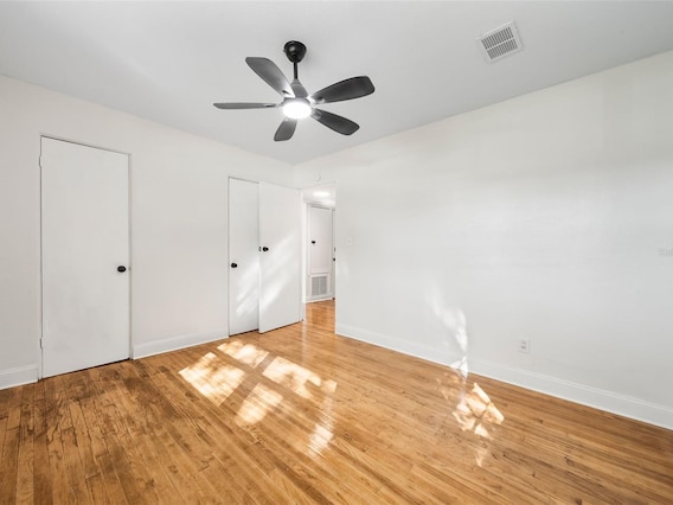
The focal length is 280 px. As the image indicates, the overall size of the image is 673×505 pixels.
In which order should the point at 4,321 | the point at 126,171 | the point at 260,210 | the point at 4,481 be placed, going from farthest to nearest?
the point at 260,210
the point at 126,171
the point at 4,321
the point at 4,481

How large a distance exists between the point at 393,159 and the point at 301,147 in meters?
1.27

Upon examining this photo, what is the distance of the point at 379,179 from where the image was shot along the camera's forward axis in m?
3.55

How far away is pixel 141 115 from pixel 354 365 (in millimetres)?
3486

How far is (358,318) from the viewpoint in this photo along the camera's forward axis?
3.76 metres

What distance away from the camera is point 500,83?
2394mm

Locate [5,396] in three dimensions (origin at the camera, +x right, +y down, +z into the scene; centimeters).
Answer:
(-263, 114, 205)

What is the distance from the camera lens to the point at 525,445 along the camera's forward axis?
1.80 meters

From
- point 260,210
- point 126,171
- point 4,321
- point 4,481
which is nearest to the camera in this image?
point 4,481

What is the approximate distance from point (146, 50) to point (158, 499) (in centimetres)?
272

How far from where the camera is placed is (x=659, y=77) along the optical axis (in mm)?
2093

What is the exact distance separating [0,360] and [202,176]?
98.3 inches

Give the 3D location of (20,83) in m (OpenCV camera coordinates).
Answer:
(-2.70, -1.44, 2.22)

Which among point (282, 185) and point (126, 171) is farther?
point (282, 185)

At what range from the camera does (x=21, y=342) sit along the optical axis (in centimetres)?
224

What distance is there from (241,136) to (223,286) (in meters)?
1.94

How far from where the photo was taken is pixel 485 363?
109 inches

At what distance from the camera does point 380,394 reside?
235 centimetres

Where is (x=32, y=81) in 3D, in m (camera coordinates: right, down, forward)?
(-2.60, -1.46, 2.22)

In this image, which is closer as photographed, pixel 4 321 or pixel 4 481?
pixel 4 481

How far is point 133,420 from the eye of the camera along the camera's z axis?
6.13 ft

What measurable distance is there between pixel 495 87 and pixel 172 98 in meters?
2.89

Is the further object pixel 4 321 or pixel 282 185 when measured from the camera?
pixel 282 185
